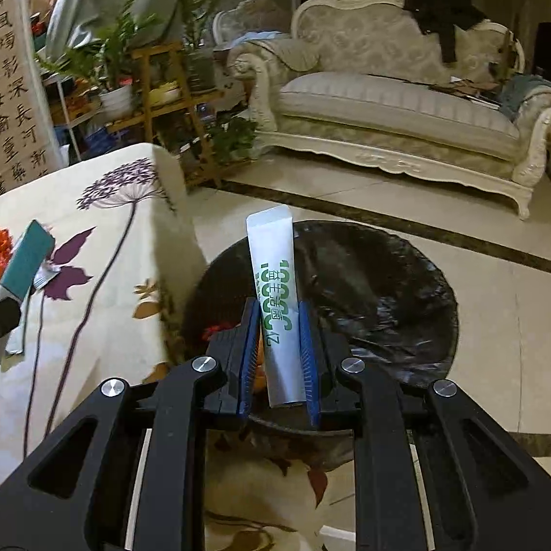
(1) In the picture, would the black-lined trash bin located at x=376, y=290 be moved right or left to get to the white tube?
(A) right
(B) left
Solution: B
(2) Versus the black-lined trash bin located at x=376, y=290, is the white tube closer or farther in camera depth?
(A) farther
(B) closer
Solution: B
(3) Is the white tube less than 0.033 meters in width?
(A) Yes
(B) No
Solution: A
